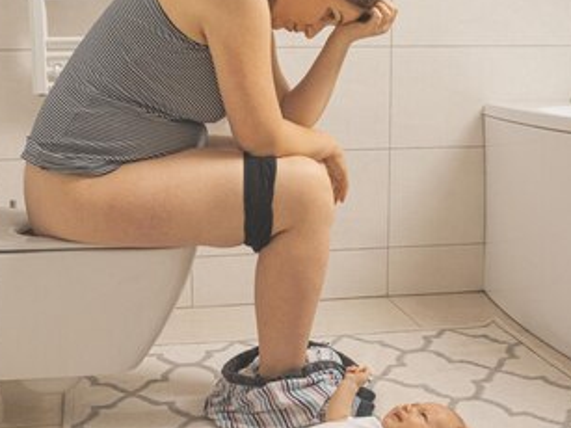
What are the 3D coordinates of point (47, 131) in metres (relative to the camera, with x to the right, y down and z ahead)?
(-0.40, -0.14, 1.37)

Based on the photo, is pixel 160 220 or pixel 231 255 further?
pixel 231 255

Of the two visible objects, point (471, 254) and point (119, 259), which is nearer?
point (119, 259)

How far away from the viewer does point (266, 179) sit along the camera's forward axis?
1375 millimetres

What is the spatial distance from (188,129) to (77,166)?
0.22 metres

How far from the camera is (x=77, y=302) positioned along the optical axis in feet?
4.52

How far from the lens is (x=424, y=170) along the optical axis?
227 centimetres

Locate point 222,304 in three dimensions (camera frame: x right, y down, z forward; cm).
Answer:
(-17, 24, 222)

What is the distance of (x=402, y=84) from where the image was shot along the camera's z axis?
87.2 inches

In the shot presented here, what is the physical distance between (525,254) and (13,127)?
51.0 inches

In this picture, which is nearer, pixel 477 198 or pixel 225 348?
pixel 225 348

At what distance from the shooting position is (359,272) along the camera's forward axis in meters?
2.29

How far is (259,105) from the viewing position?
1349 mm

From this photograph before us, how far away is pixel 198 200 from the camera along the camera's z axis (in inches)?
53.3

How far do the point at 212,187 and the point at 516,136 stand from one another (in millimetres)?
1006

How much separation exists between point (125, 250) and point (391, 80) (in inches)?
42.6

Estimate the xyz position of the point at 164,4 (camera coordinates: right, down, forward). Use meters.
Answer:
(-0.20, -0.34, 1.33)

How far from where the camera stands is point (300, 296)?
4.67 ft

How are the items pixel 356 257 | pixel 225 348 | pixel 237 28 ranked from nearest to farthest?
pixel 237 28, pixel 225 348, pixel 356 257

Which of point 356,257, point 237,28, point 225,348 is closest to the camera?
point 237,28

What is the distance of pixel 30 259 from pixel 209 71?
1.40 ft

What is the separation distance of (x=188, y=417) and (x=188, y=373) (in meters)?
0.23

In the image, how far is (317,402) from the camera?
145cm
